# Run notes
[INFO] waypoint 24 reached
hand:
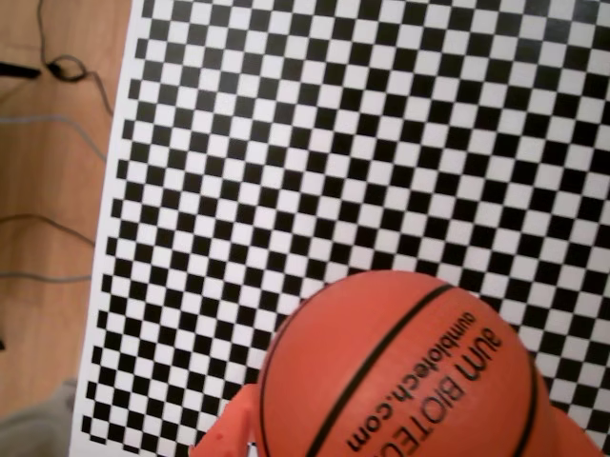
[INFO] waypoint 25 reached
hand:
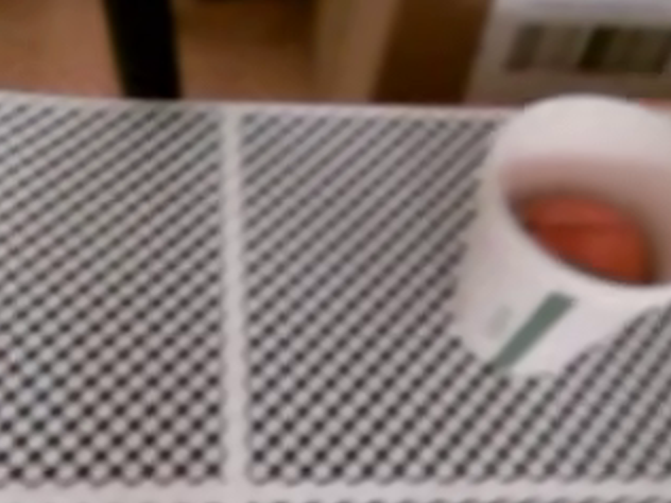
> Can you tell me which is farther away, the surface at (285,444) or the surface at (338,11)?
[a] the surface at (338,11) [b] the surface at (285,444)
[a]
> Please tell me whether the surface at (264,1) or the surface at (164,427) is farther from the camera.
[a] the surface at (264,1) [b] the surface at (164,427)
[a]
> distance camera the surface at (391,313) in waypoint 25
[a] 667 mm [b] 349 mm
[b]
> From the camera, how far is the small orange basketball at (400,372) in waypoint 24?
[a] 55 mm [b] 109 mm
[a]
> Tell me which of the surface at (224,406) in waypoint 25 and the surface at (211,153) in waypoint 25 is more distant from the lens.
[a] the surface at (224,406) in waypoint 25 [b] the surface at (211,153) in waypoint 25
[b]
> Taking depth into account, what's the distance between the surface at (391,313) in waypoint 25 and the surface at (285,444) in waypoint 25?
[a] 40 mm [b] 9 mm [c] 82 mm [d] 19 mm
[c]
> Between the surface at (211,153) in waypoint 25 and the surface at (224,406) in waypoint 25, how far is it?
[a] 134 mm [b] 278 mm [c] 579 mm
[a]
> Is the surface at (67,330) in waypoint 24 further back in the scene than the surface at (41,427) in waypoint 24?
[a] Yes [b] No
[a]
